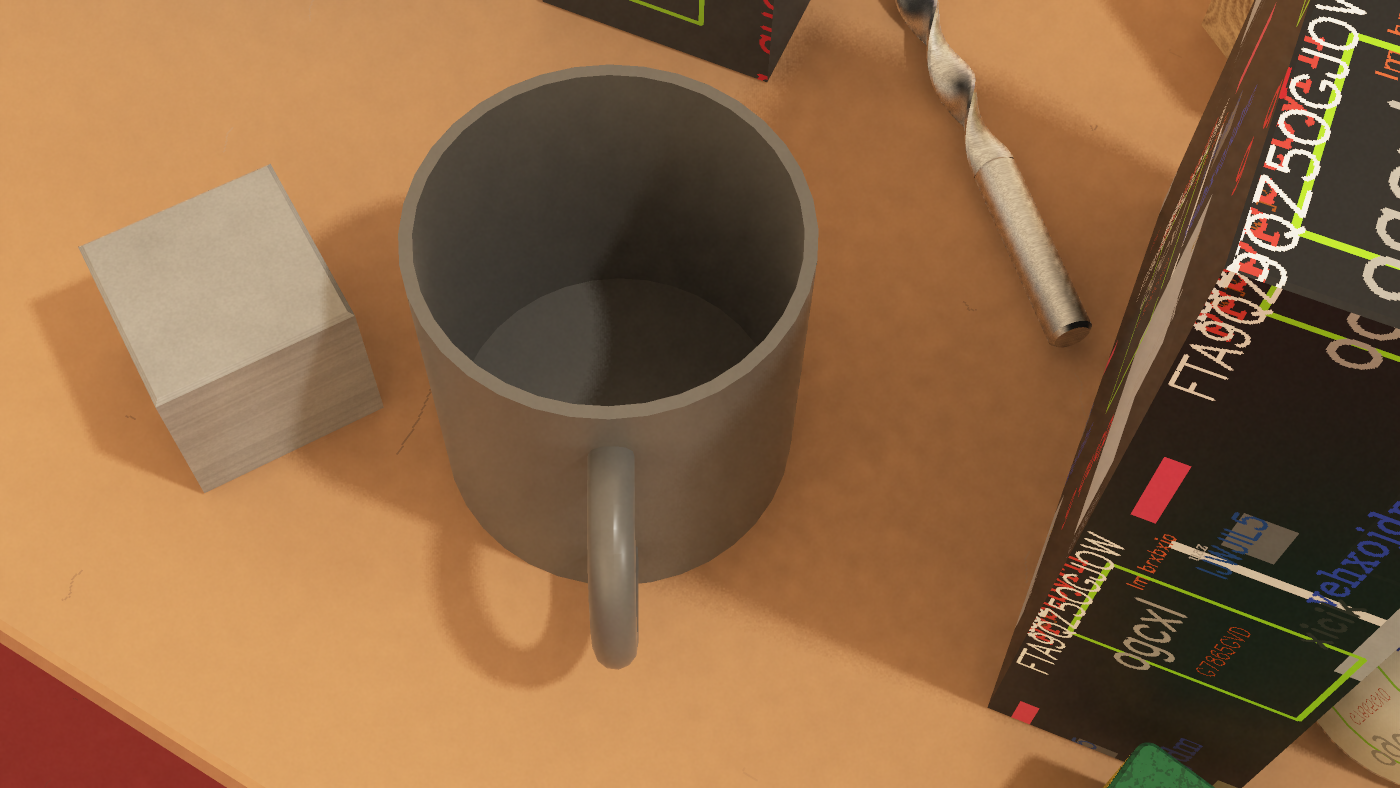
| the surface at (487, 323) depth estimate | 45.5 cm |
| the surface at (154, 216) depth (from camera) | 42.3 cm |
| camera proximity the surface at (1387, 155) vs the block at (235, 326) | the surface at (1387, 155) |
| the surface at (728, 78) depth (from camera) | 50.8 cm |
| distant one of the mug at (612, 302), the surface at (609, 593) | the mug at (612, 302) |
